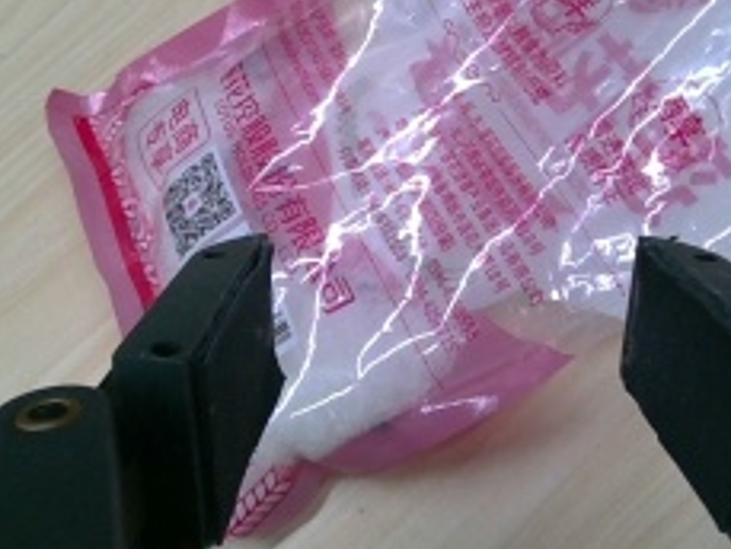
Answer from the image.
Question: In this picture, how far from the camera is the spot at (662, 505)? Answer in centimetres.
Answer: Around 15.2 cm

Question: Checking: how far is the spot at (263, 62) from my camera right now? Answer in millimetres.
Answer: Around 190 mm

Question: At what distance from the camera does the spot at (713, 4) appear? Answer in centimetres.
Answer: Around 15.5 cm

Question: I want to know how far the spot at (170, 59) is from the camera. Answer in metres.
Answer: Around 0.220 m

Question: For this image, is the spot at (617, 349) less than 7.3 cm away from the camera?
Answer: No

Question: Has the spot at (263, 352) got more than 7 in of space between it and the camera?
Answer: No

